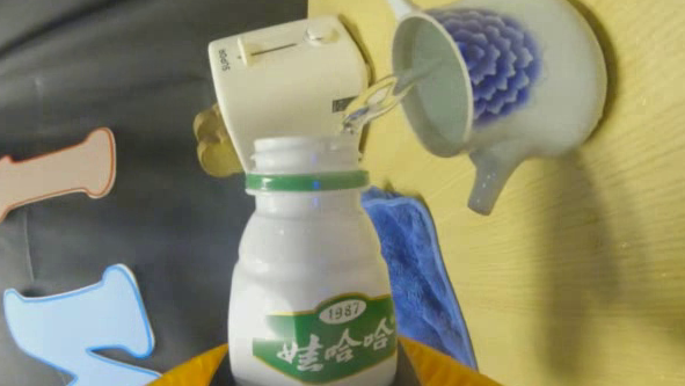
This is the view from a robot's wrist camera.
The depth of the spot at pixel <301, 129> exceeds that of the spot at pixel <597, 275> by 23.4 centimetres.
The depth of the spot at pixel <240, 215> is 52.8 centimetres.
In camera coordinates, the spot at pixel <20, 346> has a depth of 40.9 centimetres.
